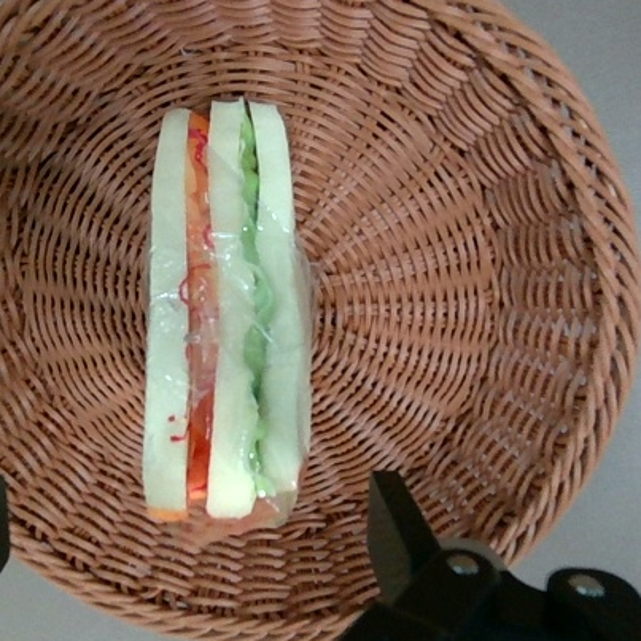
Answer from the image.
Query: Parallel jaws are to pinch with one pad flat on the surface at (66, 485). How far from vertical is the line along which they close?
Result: 57 deg
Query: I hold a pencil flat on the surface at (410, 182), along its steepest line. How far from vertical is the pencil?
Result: 84 deg
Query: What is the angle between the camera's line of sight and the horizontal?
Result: 72 deg
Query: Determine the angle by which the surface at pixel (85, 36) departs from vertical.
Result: 27 deg
